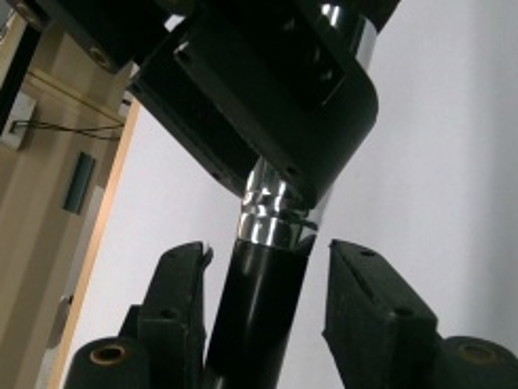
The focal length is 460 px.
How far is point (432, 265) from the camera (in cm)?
16.9
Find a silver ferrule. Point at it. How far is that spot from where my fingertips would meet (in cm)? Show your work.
Where the fingertips would meet: pixel (259, 283), depth ≈ 11.4 cm
Silver ferrule: pixel (278, 223), depth ≈ 9.6 cm
Forward = object depth − fingertip depth = 9.6 − 11.4 = -1.8 cm
Right of the fingertips ≈ 0.2 cm
Down from the fingertips ≈ -1.4 cm
Straight-line distance = √(forward² + right² + down²) = √((-1.8)² + 0.2² + (-1.4)²) = 2.3 cm
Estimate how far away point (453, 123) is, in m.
0.18
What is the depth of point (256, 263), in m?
0.10
